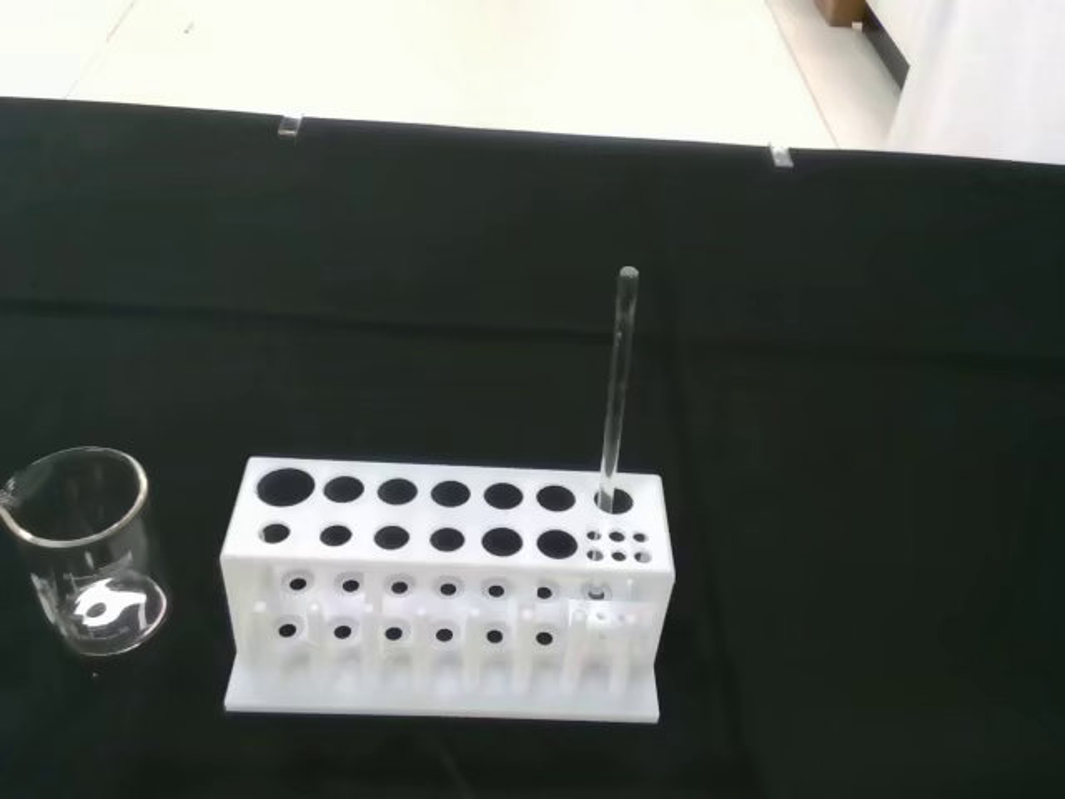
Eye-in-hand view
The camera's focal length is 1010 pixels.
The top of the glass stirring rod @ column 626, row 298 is 24.4 centimetres above the table.
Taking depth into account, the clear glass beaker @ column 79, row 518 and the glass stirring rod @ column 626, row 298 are 32.1 centimetres apart.
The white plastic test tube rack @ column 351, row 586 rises 9.1 centimetres from the table.
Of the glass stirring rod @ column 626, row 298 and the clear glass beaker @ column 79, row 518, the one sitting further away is the clear glass beaker.
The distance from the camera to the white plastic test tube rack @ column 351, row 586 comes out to 51.4 centimetres.
